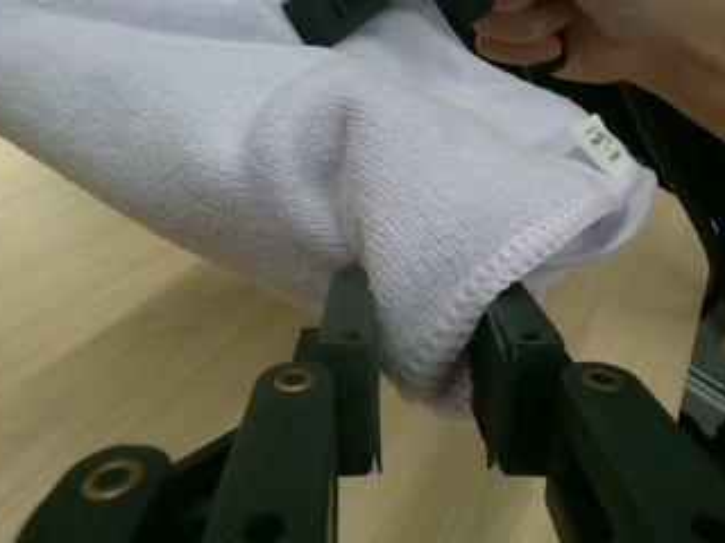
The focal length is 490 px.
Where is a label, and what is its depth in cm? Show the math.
Position in the image: (594, 141)
Edge pixels: (579, 122), (624, 167)
Size in the image = sqrt((624 - 579)^2 + (167 - 122)^2) = 64 px
Real size ≈ 2.0 cm
Distance from the camera = focal length * real size / size in the image = 490 * 2.0 / 64 = 15.3 cm
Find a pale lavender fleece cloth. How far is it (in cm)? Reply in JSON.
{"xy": [304, 159], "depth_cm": 10.8}
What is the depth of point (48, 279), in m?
0.248
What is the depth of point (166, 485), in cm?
5.6
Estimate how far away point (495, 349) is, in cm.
8.1
